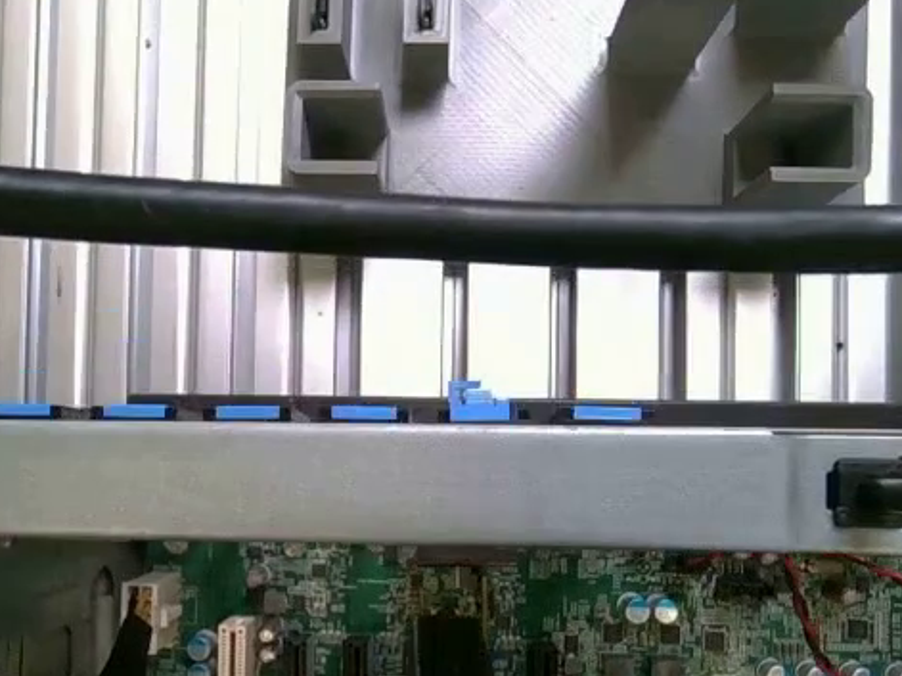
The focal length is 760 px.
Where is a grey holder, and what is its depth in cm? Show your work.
Pixel: (801, 146)
Edge pixels: (724, 145), (870, 145)
Size in pixels = 870 - 724 = 146 px
Real size ≈ 4.8 cm
Distance from the camera = focal length · real size / size in pixels = 760 · 4.8 / 146 = 25.0 cm
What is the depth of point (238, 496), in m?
0.106
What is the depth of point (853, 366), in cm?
27.0
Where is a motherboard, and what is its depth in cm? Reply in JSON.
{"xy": [690, 627], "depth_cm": 25.1}
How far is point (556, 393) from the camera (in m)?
0.277
